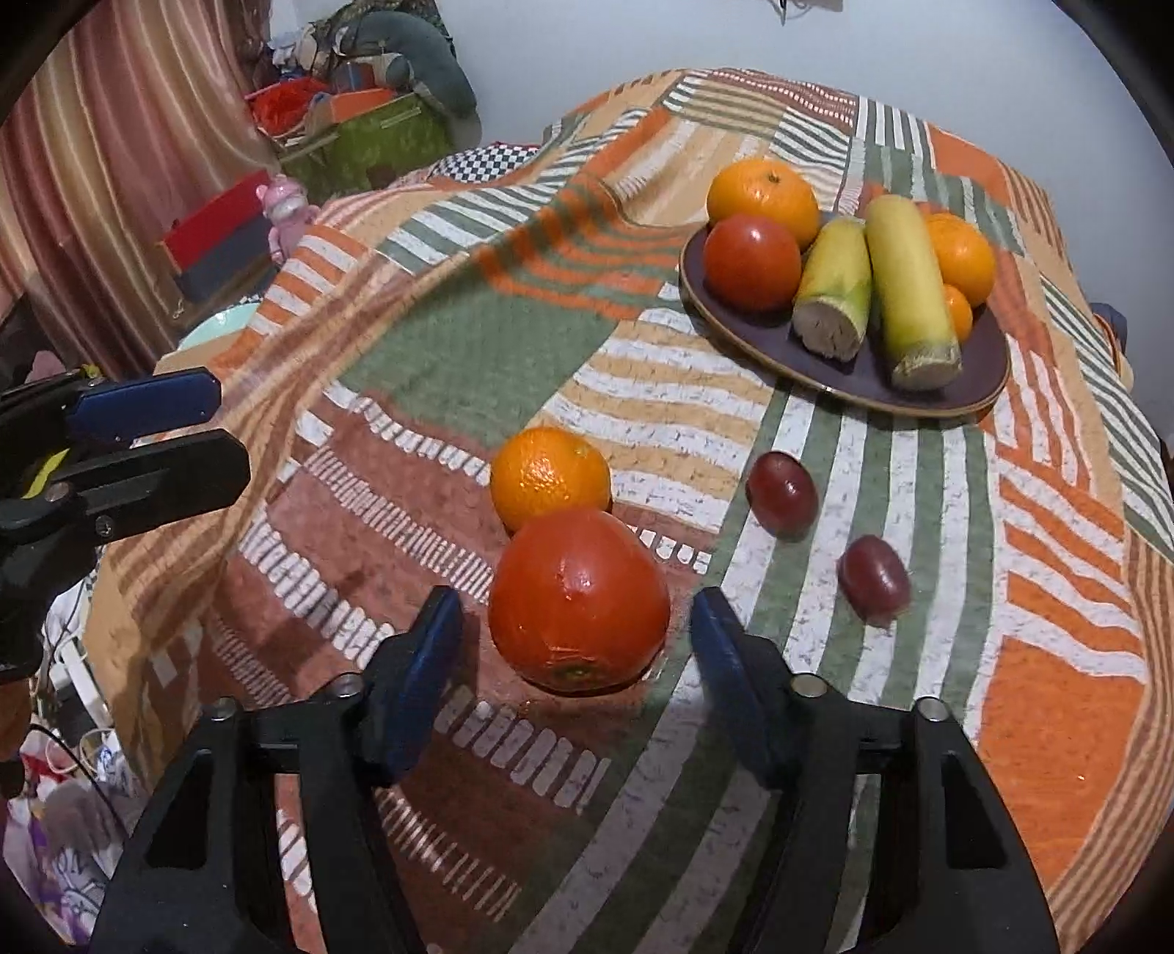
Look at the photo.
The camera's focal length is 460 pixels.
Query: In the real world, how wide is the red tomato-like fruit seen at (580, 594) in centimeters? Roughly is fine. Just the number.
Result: 4
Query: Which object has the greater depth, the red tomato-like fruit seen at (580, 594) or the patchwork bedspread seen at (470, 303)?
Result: patchwork bedspread
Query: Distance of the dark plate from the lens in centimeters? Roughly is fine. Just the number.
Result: 19
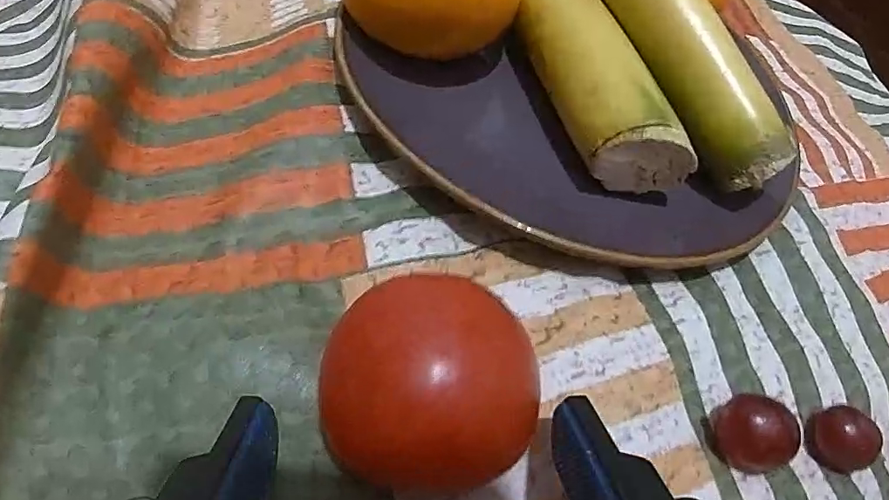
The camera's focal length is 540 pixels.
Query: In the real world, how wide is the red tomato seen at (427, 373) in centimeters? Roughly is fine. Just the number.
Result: 4
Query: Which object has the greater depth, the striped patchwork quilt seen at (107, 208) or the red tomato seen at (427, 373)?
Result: striped patchwork quilt
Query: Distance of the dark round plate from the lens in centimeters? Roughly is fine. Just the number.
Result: 17
